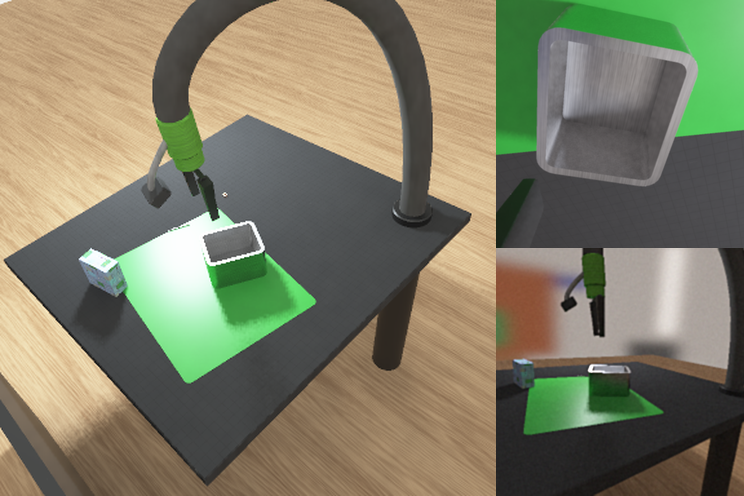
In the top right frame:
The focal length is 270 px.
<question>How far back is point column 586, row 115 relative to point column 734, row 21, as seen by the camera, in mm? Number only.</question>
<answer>54</answer>
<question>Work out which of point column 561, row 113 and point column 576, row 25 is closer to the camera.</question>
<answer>point column 576, row 25</answer>
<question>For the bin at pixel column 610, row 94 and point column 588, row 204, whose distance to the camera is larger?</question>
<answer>point column 588, row 204</answer>
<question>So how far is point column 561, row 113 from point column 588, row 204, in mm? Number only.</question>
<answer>154</answer>
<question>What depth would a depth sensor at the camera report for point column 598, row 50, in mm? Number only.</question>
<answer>247</answer>
